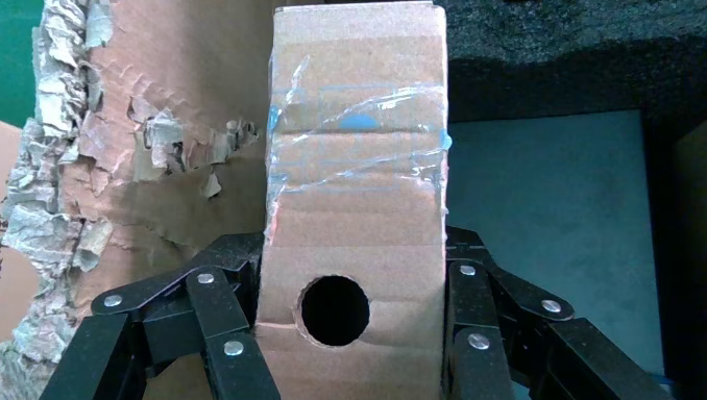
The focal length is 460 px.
Relative to the camera, the surface at (x=294, y=339) sits at a depth of 12.7 centimetres.
The distance between the lens and the surface at (x=290, y=175) is 13.5 centimetres.
In the real scene, the surface at (x=294, y=339) and the box near (x=356, y=214) are separated by 4.0 centimetres, point to point.
From the viewpoint of this photo, the surface at (x=277, y=139) is 13.8 centimetres away.
A string stretched from the surface at (x=291, y=250) to the surface at (x=277, y=139) would measure 3.4 centimetres.
Looking through the camera, the box near (x=356, y=214) is about 13.1 centimetres away.
The real-world distance between the surface at (x=24, y=272) and the surface at (x=290, y=175) is approximately 54.0 centimetres.
In the depth comparison of the surface at (x=24, y=272) and the surface at (x=432, y=264), the closer one is the surface at (x=432, y=264).
